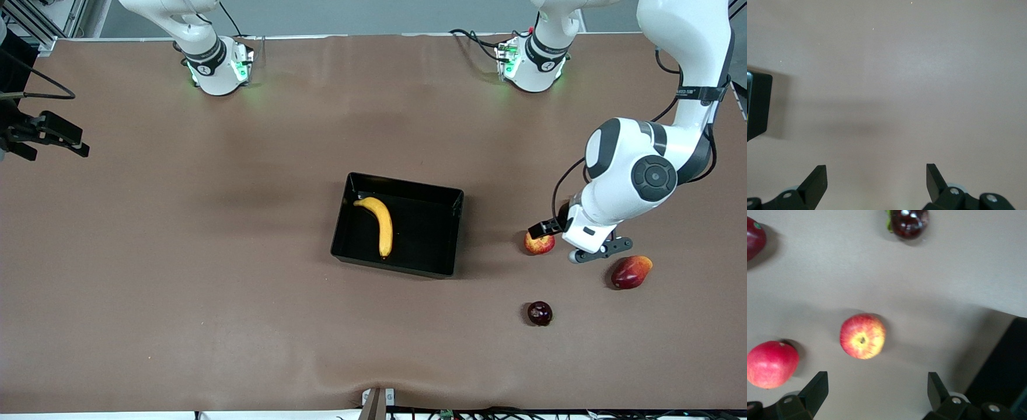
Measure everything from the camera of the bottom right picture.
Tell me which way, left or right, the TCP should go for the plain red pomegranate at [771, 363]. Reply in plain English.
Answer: The lateral correction needed for the plain red pomegranate at [771, 363] is to the left.
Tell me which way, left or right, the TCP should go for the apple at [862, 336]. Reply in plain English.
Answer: The lateral correction needed for the apple at [862, 336] is to the left.
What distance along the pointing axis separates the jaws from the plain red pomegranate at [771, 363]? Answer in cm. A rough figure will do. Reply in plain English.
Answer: Counting only the direction the gripper points, the plain red pomegranate at [771, 363] is ahead of the jaw tips by 10 cm.
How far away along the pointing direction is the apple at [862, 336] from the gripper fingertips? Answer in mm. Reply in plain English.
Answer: Measured along the approach axis, the fingertips are short of the apple at [862, 336] by 96 mm.
